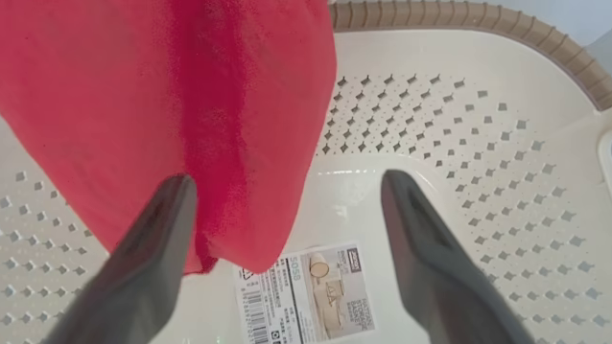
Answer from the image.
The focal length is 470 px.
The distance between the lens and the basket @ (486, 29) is 18.9 cm.
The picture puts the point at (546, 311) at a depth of 24.7 cm.
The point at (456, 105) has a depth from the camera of 24.7 cm.
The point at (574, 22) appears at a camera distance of 28.0 cm.
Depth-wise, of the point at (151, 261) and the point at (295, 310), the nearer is the point at (151, 261).
